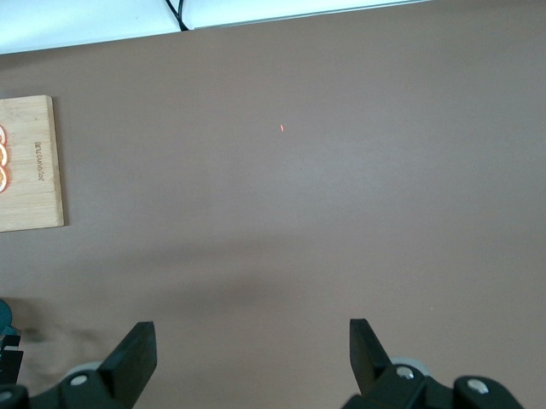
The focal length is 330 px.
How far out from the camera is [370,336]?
0.129 meters

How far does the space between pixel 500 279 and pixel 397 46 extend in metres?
0.446

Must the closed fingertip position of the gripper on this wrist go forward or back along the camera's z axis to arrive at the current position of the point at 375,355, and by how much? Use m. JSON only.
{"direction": "back", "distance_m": 0.048}

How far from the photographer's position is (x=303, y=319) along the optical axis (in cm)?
58.9

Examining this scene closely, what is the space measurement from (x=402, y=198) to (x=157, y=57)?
0.501 meters

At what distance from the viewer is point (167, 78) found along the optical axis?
0.588 metres

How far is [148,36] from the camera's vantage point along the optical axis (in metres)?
0.587

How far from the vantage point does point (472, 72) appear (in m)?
0.565

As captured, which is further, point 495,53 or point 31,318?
point 31,318

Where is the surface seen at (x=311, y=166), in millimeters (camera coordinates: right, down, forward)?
(64, -69, 581)

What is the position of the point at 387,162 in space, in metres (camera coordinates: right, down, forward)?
(0.196, -0.076, 0.575)

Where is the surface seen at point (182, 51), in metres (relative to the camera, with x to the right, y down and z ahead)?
(-0.166, -0.276, 0.585)

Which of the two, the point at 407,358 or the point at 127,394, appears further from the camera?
the point at 407,358

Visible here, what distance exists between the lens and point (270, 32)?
1.895 feet

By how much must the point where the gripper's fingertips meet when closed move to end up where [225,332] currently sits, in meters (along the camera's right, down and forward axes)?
(-0.079, 0.170, 0.432)

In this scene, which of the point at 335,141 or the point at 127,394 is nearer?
the point at 127,394

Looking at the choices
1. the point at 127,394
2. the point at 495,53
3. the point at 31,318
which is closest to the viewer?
the point at 127,394

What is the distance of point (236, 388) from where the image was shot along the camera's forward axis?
59.7cm

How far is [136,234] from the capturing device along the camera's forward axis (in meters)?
0.597

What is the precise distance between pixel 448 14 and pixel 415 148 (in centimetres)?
23.8

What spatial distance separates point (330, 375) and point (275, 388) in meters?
0.103

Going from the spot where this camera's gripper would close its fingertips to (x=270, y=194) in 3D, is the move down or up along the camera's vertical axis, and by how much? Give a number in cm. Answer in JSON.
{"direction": "up", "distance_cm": 7.9}

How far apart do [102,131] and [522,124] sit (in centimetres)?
74.0

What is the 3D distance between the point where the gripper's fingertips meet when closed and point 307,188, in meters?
0.433

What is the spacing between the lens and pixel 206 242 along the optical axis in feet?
1.943

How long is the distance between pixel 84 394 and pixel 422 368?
62.6 centimetres

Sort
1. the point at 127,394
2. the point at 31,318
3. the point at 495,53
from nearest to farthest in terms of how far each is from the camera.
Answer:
the point at 127,394
the point at 495,53
the point at 31,318
